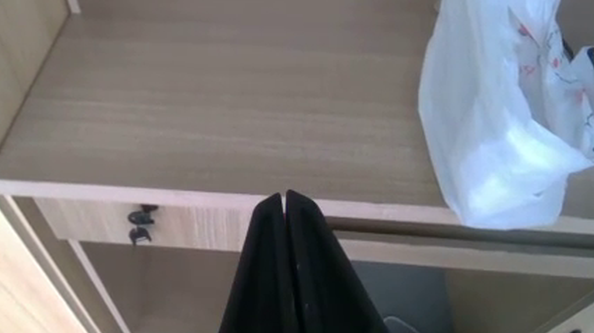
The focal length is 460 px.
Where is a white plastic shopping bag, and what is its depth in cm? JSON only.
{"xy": [497, 95], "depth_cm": 40.5}
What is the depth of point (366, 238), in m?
0.587
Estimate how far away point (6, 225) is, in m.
0.593
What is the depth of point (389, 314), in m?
1.208
